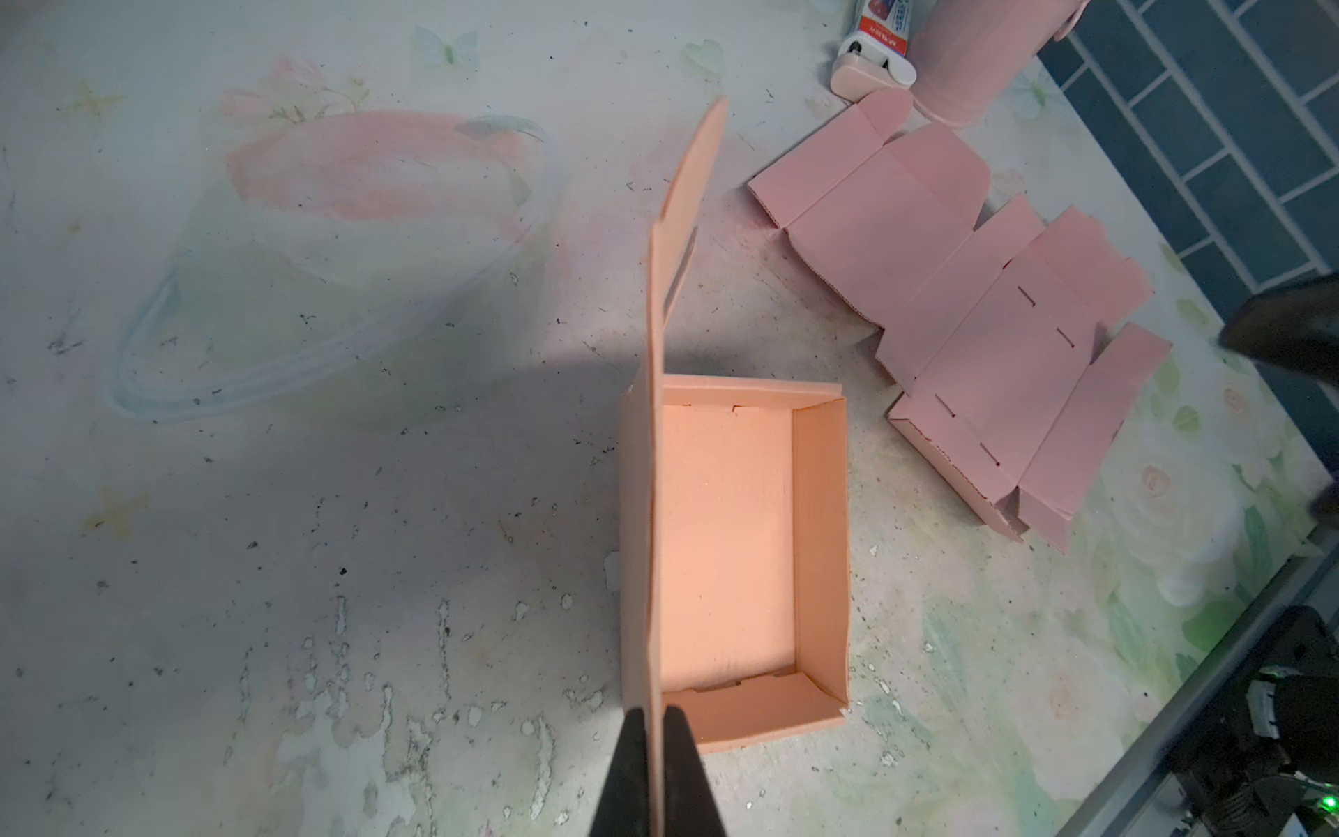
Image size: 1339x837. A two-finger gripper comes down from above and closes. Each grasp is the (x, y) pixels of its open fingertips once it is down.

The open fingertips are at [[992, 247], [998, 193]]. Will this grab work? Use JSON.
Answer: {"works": false, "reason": "slips"}

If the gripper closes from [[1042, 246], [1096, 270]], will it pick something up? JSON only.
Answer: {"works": false, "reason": "too_narrow"}

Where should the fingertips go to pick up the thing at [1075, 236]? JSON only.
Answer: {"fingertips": [[1039, 263], [1045, 211]]}

